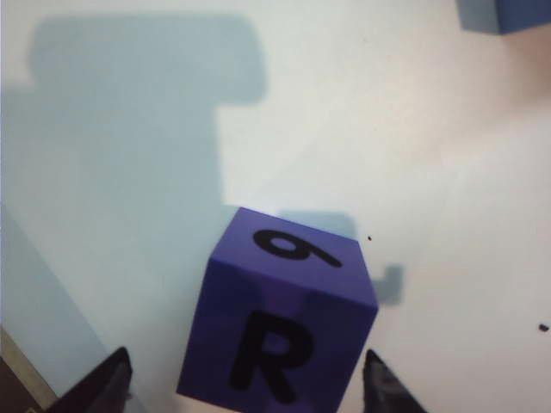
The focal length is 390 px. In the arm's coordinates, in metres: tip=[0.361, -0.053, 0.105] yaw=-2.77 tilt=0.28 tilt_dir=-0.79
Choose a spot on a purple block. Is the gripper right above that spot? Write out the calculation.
Purple block: at (286, 311)
Where the gripper would land: (259, 320)
Error right in the image ≈ 0.008 m
Error up in the image ≈ 0.003 m
Image right, in the arm's axes = (cos(yaw), sin(yaw)) = (cos(-2.77), sin(-2.77)) = (-0.932, -0.363)
Image up, in the arm's axes = (-sin(yaw), cos(yaw)) = (0.363, -0.932)
Move = error right × image right + error up × image up = 0.008 × (-0.932, -0.363) + 0.003 × (0.363, -0.932) = (-0.006, -0.006) m
Goal = tip + move = (0.361, -0.053) + (-0.006, -0.006) = (0.355, -0.059) m
Distance to move = √((-0.006)² + (-0.006)²) = 0.008 m
Lined up (within 0.02 m)? 0.008 < 0.02, so yes
